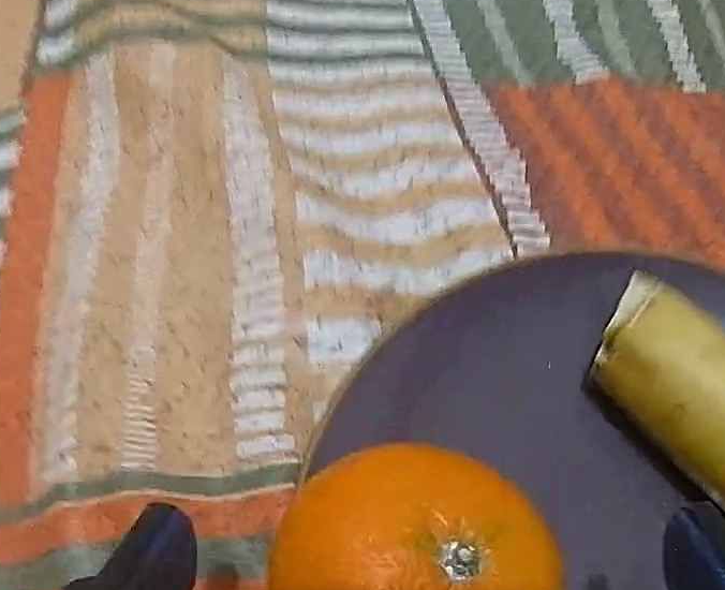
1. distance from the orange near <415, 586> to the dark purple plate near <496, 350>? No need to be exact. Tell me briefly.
About 0.09 m, straight-line.
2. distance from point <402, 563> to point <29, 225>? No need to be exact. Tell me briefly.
About 0.19 m, straight-line.
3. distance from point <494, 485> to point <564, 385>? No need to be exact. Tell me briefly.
About 0.06 m, straight-line.
